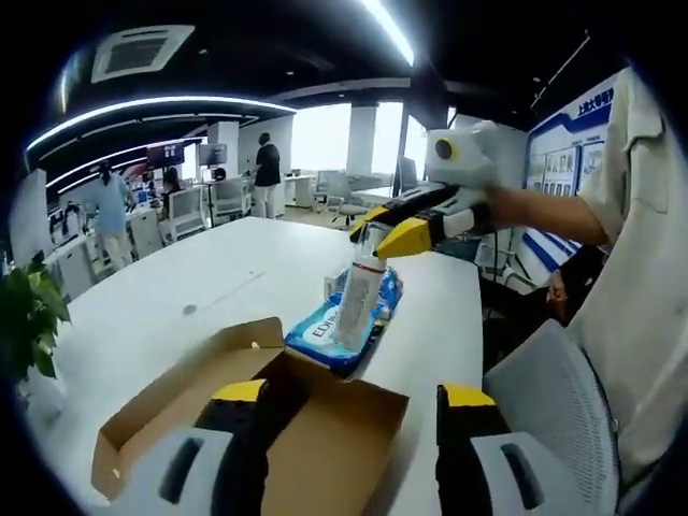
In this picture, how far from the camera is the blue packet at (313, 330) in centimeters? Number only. 35.6
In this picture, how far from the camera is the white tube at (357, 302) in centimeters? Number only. 19.7
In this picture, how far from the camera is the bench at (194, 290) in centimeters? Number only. 48.7
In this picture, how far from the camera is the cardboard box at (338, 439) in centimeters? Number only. 23.0
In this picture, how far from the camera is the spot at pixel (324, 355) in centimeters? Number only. 30.3
